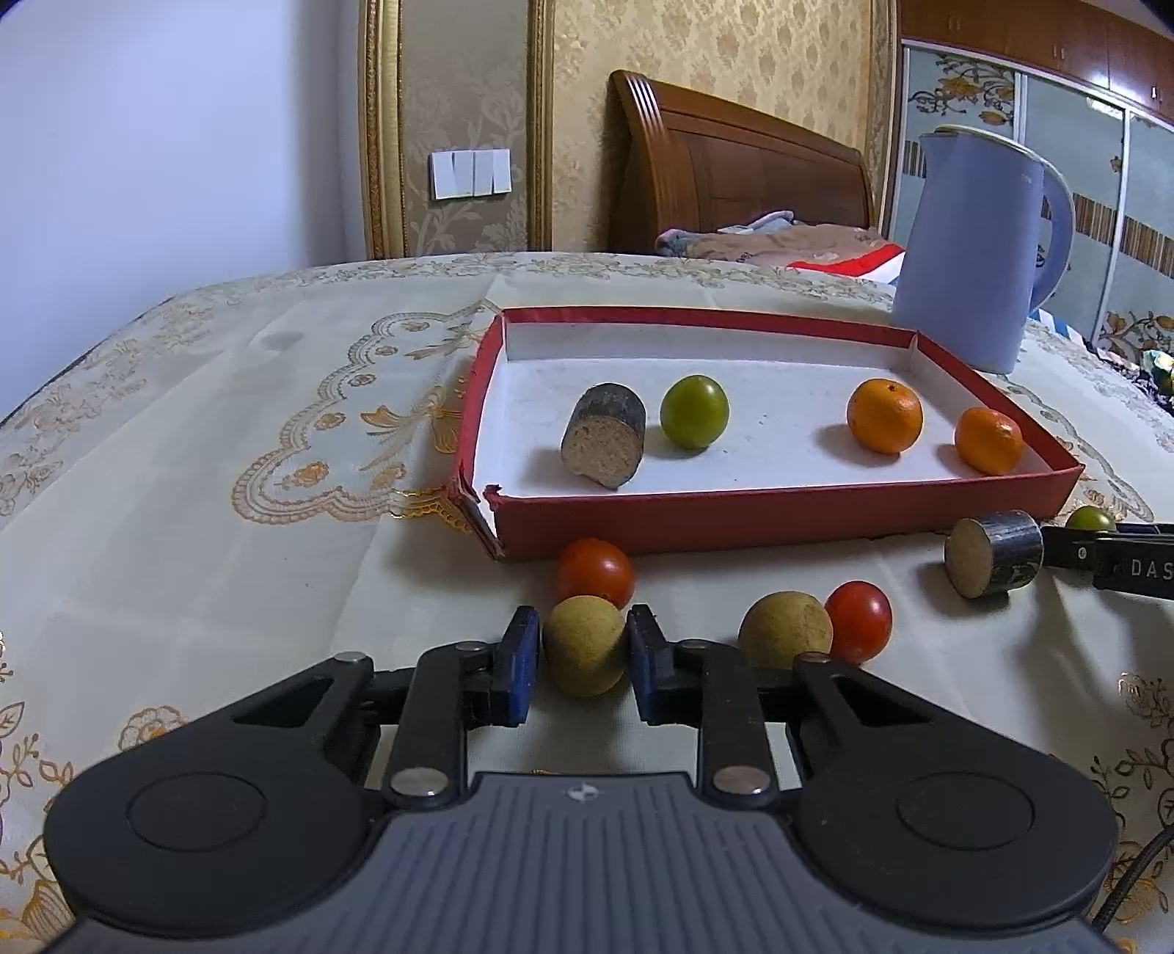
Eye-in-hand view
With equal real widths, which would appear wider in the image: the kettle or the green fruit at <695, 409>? the green fruit
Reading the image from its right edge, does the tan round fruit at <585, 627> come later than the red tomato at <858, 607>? yes
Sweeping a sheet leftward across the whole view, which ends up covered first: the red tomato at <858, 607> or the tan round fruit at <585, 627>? the red tomato
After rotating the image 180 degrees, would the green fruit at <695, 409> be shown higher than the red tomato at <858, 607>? no
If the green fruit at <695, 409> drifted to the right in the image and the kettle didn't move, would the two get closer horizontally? yes
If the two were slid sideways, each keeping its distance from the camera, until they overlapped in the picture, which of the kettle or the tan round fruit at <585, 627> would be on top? the tan round fruit
